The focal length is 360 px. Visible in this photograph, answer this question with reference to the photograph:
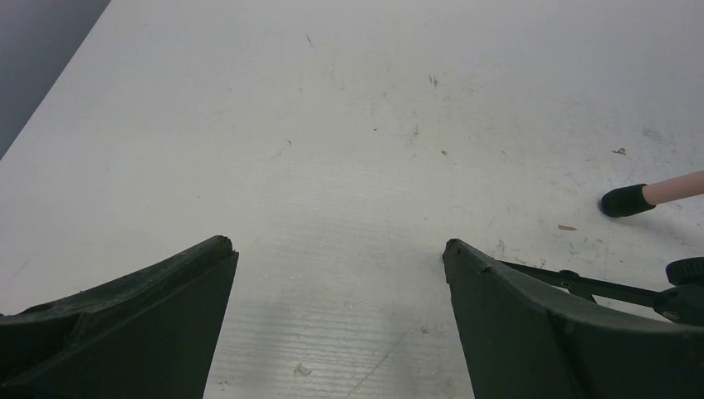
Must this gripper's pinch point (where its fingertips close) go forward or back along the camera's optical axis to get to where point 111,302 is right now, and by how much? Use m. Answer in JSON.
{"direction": "back", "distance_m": 0.071}

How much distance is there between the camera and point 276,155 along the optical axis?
0.852 feet

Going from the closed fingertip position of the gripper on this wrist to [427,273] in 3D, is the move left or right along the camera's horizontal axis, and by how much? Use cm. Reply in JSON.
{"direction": "right", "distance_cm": 5.3}

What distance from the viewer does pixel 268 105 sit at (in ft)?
0.925

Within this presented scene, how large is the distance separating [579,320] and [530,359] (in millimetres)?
17

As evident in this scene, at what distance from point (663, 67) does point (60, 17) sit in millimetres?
551

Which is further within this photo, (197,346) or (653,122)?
(653,122)

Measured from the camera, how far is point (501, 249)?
0.232 m

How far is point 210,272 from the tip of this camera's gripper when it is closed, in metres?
0.051

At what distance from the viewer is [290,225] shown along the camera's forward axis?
9.17 inches

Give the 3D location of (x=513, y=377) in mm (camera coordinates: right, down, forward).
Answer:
(39, 42, 86)

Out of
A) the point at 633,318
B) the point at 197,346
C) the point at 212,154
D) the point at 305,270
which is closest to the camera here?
the point at 633,318

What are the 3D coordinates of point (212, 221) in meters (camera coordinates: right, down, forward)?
(-0.089, 0.011, 0.232)

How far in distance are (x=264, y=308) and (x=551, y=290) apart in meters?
0.158

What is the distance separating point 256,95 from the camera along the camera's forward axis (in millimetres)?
287

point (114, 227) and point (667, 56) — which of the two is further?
point (667, 56)

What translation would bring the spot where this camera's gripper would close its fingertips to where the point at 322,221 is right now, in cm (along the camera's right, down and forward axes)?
(-1.3, -0.5, 8.6)

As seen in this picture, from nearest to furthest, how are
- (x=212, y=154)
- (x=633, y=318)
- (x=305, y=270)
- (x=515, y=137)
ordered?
(x=633, y=318) → (x=305, y=270) → (x=212, y=154) → (x=515, y=137)

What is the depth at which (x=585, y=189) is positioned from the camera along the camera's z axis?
25.8cm

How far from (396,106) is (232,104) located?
0.130m

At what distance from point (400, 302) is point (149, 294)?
15.2 centimetres

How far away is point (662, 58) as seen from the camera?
0.335 meters

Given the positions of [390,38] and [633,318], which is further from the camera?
[390,38]

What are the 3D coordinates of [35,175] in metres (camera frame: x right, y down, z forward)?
(-0.214, -0.019, 0.242)

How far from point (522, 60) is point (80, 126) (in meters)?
0.370

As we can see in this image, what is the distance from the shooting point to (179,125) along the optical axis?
269 mm

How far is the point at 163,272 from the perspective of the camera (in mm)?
101
